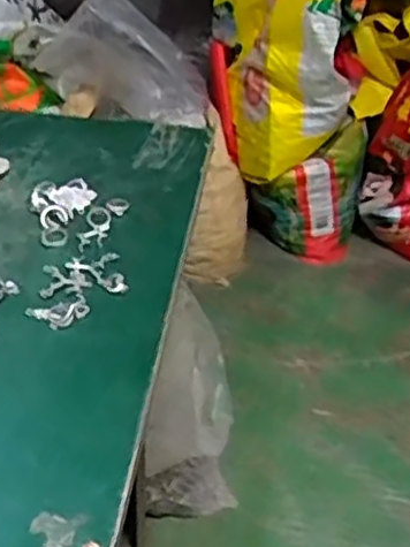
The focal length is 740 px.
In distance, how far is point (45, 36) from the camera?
168.6 centimetres

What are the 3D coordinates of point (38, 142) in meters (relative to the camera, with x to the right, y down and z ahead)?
(-0.171, -0.134, 0.759)

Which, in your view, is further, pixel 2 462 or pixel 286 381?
pixel 286 381

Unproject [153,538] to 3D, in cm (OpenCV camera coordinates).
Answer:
(-8.2, 42.3, 115.0)

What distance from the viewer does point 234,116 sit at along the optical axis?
1.646m

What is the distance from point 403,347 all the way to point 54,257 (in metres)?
1.104

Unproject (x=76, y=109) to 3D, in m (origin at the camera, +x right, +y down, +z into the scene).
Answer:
(-0.306, -0.387, 1.771)

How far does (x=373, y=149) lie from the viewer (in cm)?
167.3

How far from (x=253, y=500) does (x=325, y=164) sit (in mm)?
763

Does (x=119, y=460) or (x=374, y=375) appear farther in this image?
(x=374, y=375)

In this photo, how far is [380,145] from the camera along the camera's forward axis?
1663 mm

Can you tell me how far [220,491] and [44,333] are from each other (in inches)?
30.68

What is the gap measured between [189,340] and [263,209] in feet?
2.191

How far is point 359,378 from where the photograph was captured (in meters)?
1.466

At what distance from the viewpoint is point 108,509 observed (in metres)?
0.461

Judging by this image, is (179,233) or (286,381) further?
(286,381)

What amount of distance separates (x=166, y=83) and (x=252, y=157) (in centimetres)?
24.9

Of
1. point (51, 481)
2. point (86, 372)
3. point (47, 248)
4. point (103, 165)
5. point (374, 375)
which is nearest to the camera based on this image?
point (51, 481)

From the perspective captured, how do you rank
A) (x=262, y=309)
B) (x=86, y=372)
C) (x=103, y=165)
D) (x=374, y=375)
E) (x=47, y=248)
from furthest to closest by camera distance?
1. (x=262, y=309)
2. (x=374, y=375)
3. (x=103, y=165)
4. (x=47, y=248)
5. (x=86, y=372)

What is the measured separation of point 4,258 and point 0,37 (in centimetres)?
114.2

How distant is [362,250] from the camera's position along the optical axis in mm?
1773

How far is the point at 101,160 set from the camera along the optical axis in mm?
745

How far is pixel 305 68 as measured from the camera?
153.8cm
